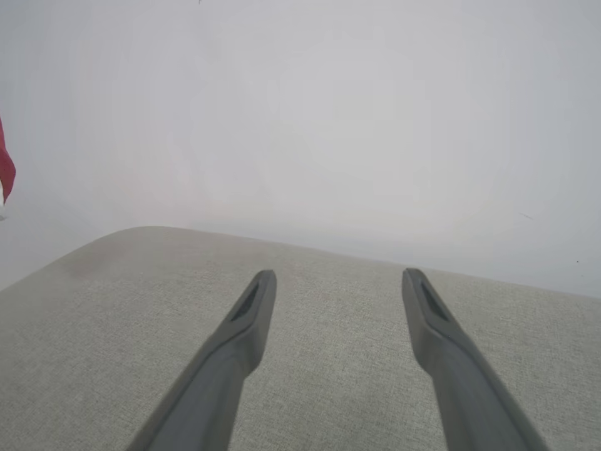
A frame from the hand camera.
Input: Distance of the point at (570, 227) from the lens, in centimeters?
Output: 40.8 cm.
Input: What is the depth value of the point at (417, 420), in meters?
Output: 0.213 m.
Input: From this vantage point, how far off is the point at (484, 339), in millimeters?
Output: 265 mm.
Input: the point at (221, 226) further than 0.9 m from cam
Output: Nope.
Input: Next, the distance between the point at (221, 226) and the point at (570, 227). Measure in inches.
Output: 25.2 in.
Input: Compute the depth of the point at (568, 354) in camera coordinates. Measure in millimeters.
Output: 239 mm.
